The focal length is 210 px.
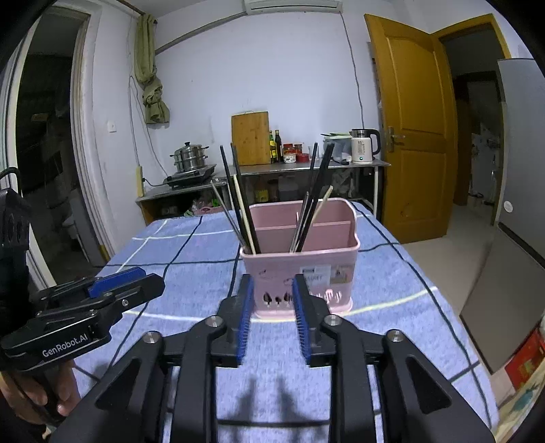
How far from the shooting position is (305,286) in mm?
108

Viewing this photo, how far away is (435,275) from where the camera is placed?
115.0cm

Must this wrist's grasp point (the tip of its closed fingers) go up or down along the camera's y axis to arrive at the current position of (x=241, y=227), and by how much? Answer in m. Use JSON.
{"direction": "up", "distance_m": 0.039}

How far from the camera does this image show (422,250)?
1.439 metres

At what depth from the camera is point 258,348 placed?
23.7 centimetres

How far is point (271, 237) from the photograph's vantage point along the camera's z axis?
0.282 meters

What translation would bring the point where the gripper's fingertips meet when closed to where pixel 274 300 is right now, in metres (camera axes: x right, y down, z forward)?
(0.004, 0.061, 0.147)

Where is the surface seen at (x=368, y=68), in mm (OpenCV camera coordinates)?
(855, -1408, 1275)

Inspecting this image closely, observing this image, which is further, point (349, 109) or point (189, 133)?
point (189, 133)

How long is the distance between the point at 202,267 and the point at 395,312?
0.371 metres

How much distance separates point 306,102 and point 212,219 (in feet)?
4.518

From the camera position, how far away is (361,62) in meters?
1.254

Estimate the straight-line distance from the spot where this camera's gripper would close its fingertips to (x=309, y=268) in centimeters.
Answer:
12.4

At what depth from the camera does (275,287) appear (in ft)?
0.865

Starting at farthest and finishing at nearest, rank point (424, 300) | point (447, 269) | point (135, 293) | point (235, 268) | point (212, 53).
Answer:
1. point (212, 53)
2. point (447, 269)
3. point (235, 268)
4. point (424, 300)
5. point (135, 293)

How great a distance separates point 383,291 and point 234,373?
250 mm

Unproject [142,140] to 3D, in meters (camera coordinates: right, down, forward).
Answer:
(-1.058, -0.733, 1.381)

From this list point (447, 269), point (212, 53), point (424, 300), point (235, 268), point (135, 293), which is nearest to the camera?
point (135, 293)

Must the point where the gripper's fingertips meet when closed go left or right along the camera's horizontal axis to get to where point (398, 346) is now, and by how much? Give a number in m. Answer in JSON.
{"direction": "right", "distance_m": 0.046}

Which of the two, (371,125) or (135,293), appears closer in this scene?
(135,293)

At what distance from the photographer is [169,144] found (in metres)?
1.631

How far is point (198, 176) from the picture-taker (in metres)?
1.314

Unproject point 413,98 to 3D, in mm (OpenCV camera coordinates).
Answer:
(1072, -982, 1065)

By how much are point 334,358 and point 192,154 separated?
5.133ft

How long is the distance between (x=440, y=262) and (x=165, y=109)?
264.6cm

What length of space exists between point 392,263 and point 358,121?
1611mm

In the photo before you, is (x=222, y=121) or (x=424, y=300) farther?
(x=222, y=121)
